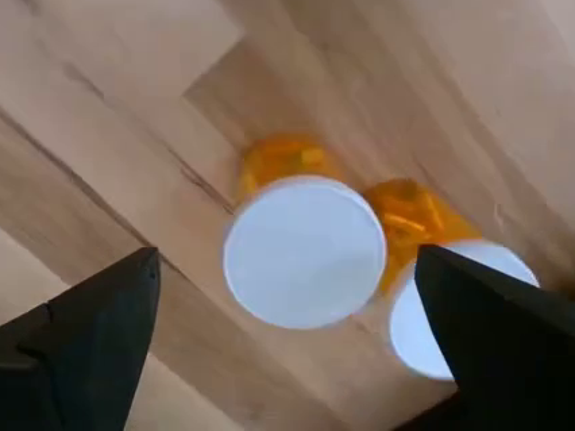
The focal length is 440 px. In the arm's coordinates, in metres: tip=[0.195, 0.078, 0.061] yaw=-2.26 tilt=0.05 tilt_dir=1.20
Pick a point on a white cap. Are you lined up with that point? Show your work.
White cap: pixel (305, 239)
Going straight down, the gripper lands at: (295, 244)
Error right in the image ~ 0.003 m
Error up in the image ~ 0.001 m
Image right, in the arm's axes = (cos(yaw), sin(yaw)) = (cos(-2.26), sin(-2.26)) = (-0.636, -0.772)
Image up, in the arm's axes = (-sin(yaw), cos(yaw)) = (0.772, -0.636)
Move = error right * image right + error up * image up = 0.003 * (-0.636, -0.772) + 0.001 * (0.772, -0.636) = (-0.001, -0.003) m
New position = tip + move = (0.195, 0.078) + (-0.001, -0.003) = (0.194, 0.075) m
Length of the move = sqrt((-0.001)**2 + (-0.003)**2) = 0.003 m
Lined up (within 0.02 m)? 0.003 < 0.02, so yes
